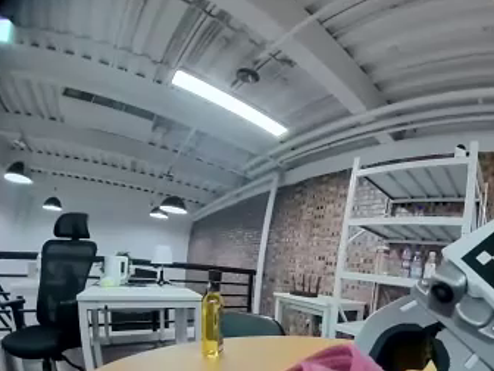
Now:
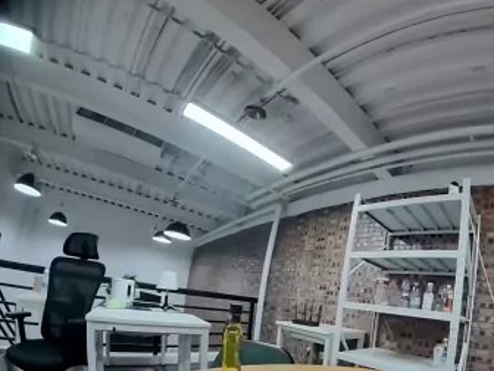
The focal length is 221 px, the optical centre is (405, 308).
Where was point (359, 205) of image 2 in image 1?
[358, 169]
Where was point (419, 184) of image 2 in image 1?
[423, 149]
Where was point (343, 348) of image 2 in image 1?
[341, 319]
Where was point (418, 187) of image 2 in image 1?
[422, 152]
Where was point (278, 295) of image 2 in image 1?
[277, 266]
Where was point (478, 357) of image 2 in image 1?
hidden
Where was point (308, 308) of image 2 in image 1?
[306, 279]
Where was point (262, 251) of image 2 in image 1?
[259, 221]
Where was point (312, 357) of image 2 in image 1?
[311, 328]
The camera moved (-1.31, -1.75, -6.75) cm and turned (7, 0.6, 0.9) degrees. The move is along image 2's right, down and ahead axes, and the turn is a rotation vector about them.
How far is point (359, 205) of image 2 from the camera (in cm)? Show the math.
Match in image 1: (358, 169)
Lens distortion: too large to triangulate
Estimated depth ≈ 181.8 cm
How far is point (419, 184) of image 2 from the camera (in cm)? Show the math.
Match in image 1: (423, 149)
Lens distortion: too large to triangulate
Estimated depth ≈ 229.7 cm
